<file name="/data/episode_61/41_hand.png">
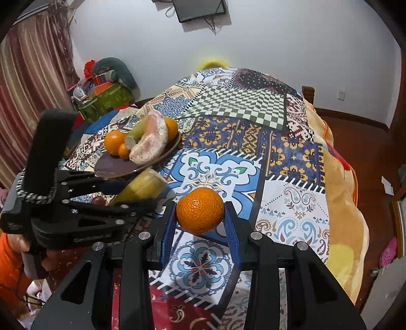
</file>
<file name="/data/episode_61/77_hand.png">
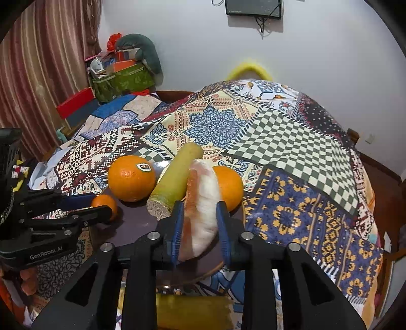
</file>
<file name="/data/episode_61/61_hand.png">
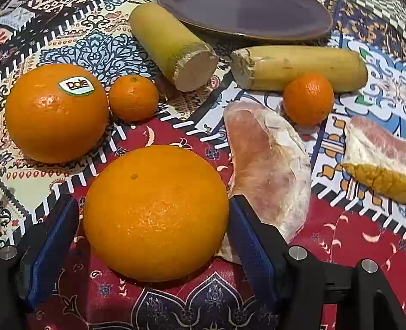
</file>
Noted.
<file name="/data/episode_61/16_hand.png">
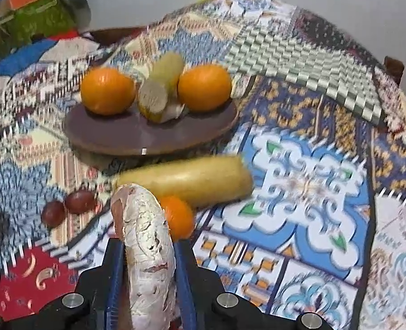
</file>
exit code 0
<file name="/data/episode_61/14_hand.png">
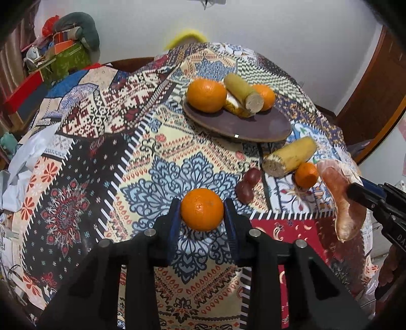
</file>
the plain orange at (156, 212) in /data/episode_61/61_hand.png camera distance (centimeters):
9
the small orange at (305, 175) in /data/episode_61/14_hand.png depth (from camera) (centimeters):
17
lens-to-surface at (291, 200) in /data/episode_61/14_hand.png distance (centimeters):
17
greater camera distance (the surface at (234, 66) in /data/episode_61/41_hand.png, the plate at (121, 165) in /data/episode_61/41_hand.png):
surface at (234, 66) in /data/episode_61/41_hand.png
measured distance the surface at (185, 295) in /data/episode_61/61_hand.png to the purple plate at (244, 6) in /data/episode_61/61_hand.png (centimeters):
29
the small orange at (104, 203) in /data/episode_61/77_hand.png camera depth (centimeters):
16
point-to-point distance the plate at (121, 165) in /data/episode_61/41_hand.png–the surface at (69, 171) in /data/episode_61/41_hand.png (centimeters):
14
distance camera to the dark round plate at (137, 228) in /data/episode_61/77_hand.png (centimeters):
17
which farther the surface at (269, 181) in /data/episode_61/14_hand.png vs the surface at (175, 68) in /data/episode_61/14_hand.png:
surface at (175, 68) in /data/episode_61/14_hand.png
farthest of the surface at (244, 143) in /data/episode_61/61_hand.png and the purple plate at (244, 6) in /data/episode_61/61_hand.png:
purple plate at (244, 6) in /data/episode_61/61_hand.png
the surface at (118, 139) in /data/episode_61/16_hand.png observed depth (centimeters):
28
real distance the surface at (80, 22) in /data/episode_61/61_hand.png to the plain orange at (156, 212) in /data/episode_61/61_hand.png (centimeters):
23
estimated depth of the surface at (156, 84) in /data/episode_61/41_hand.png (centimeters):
144
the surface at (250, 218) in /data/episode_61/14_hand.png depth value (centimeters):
15
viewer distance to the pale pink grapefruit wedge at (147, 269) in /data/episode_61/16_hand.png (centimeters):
11
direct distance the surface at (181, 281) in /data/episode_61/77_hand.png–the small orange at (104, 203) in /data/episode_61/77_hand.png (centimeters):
12
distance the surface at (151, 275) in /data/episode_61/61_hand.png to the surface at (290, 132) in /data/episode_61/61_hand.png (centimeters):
10
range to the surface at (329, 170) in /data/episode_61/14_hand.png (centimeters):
13
